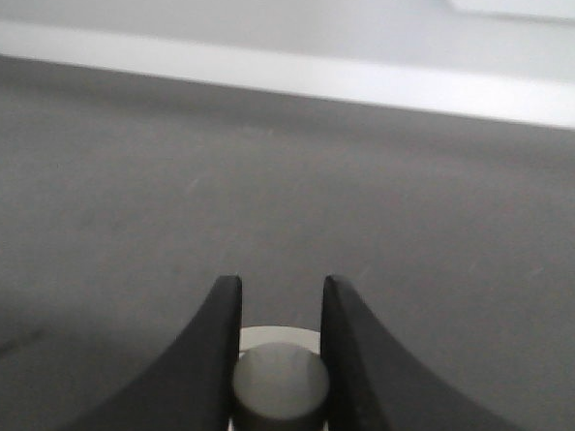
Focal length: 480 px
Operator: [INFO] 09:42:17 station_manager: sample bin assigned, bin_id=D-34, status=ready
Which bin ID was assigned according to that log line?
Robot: The assigned bin ID was D-34.
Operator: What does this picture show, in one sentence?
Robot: Two dark gripper fingers sit on either side of a pale, rounded object in front of a plain grey surface, with a lighter band across the top.
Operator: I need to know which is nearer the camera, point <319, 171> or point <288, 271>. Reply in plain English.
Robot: Point <288, 271>.
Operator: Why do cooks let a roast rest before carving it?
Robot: Resting lets the juices settle back through the meat, so less runs out when it is carved.
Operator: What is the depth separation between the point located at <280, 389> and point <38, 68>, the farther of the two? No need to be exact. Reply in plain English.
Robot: by 64cm
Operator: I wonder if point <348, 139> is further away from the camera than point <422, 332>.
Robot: Yep
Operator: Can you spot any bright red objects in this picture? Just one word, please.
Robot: No
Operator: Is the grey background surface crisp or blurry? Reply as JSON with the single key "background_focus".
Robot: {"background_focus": "blurry"}
